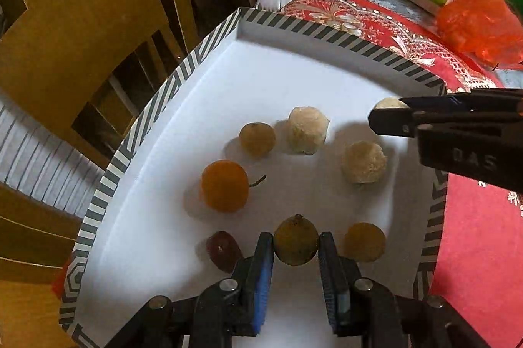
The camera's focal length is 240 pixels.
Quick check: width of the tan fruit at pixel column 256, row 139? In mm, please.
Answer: approx. 26 millimeters
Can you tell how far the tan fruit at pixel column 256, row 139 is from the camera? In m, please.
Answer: approx. 0.160 meters
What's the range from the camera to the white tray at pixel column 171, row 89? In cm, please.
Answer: approx. 16.0 centimeters
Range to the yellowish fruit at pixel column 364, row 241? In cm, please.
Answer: approx. 14.2 centimeters
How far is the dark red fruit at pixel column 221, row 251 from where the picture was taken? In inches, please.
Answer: approx. 5.3 inches
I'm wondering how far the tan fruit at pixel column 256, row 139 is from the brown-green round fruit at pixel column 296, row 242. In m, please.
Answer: approx. 0.081 meters
